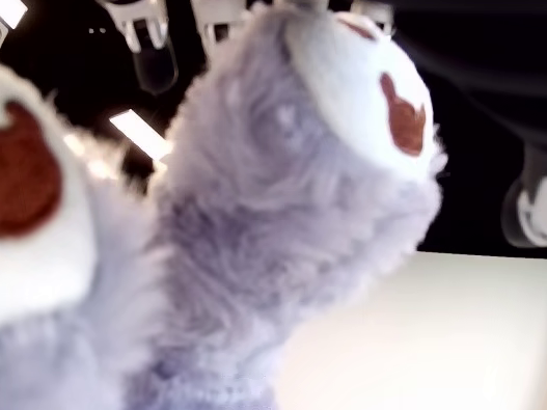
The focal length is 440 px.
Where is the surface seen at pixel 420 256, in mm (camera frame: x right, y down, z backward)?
(1324, 465, -3729)

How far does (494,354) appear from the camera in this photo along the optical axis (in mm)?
3054

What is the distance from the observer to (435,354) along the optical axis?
3303 millimetres

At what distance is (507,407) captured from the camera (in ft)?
9.150

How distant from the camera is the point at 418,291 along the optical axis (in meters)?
3.599

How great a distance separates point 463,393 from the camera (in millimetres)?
3062

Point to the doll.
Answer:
(284, 224)

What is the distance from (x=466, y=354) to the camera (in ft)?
10.451

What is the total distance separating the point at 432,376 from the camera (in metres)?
3.240

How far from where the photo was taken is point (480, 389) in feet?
9.832
